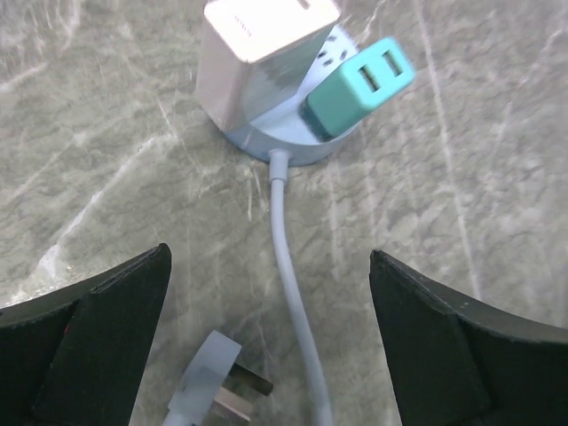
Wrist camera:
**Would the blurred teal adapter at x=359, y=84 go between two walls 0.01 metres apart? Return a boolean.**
false

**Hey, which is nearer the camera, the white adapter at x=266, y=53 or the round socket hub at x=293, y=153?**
the white adapter

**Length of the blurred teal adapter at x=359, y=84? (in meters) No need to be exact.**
0.05 metres

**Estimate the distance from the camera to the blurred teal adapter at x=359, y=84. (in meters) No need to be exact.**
0.15 metres

